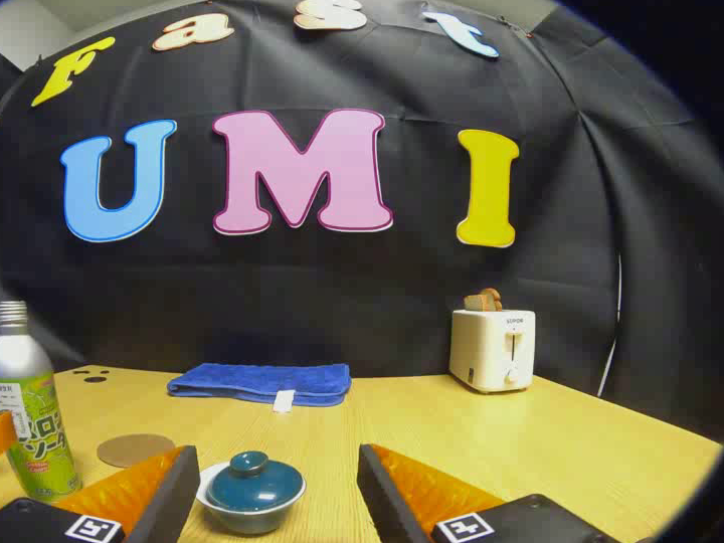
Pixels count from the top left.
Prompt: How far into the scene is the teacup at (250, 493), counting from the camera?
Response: 0.151 metres.

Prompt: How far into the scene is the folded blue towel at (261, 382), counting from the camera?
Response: 0.560 metres.

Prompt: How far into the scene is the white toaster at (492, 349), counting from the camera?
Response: 0.537 metres.

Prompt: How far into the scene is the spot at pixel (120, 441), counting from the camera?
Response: 0.255 metres.

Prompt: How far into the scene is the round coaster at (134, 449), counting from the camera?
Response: 0.242 metres.

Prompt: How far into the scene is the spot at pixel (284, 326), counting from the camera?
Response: 0.679 metres.

